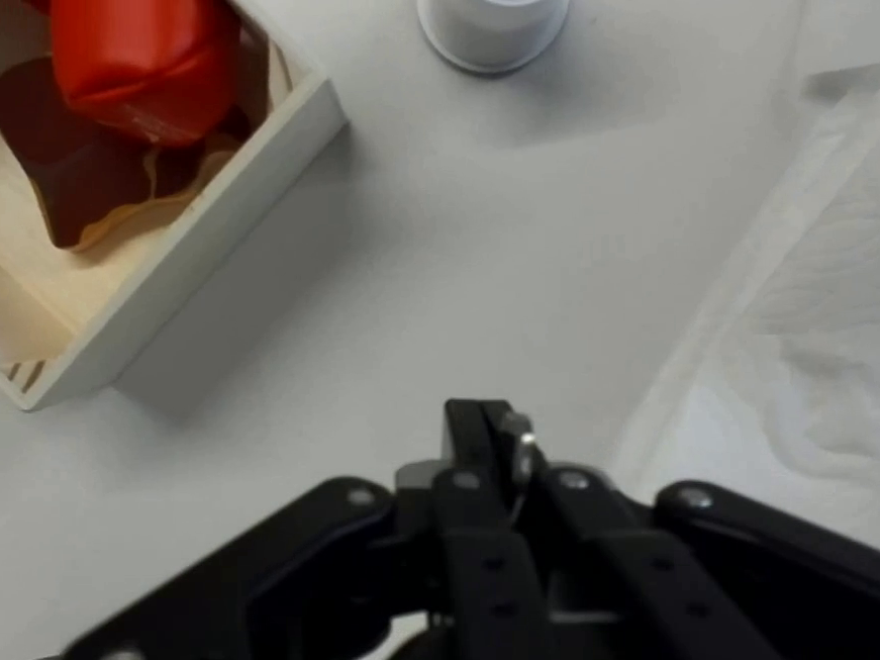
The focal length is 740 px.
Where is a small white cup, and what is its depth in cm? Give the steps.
Position in the image: (489, 33)
Opposite edges: (426, 36), (556, 36)
Size in pixels = 556 - 426 = 130 px
Physical size: about 4.2 cm
Depth = focal length * physical size / size in pixels = 740 * 4.2 / 130 = 23.9 cm
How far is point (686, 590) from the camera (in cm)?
9.2
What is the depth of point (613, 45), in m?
0.247
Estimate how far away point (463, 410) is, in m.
0.159
